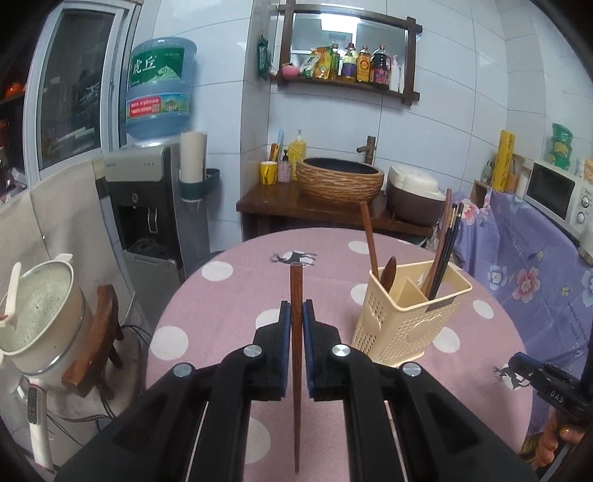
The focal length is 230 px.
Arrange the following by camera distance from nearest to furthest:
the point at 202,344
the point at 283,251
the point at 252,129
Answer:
the point at 202,344, the point at 283,251, the point at 252,129

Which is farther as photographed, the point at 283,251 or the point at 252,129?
the point at 252,129

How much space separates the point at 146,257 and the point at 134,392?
58.3cm

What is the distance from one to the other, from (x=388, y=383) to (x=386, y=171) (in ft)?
4.161

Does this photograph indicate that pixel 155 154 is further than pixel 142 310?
No

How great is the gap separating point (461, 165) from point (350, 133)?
712 millimetres

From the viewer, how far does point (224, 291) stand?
0.426 m

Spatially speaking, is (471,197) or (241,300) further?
(471,197)

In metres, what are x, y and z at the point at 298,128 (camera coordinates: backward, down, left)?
(-1.086, -0.642, -0.006)

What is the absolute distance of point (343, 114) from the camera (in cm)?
101.9

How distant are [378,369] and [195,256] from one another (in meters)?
0.959

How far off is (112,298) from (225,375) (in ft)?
1.448

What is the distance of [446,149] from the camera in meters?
1.008

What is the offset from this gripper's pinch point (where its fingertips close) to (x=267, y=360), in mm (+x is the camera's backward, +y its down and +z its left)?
(54, 6, 11)

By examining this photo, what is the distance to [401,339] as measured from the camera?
0.242 m

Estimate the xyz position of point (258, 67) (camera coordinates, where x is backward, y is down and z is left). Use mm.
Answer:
(-709, -756, 161)

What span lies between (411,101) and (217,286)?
4.045ft

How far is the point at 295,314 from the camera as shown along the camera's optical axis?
113 mm

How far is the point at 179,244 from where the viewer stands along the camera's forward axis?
2.507 feet

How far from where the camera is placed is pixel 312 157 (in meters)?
1.047

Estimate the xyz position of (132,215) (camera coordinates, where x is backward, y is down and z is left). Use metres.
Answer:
(-0.720, -0.133, 0.652)

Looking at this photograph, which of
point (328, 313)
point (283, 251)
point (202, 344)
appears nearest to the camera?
point (202, 344)

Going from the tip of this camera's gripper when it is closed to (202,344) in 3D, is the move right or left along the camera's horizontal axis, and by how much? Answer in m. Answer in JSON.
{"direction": "left", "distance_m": 0.148}

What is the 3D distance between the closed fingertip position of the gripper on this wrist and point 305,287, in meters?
0.328

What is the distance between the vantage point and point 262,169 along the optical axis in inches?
41.39

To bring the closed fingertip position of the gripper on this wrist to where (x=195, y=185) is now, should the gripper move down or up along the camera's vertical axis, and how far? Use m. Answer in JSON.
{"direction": "up", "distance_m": 0.245}

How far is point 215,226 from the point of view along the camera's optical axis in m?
0.990
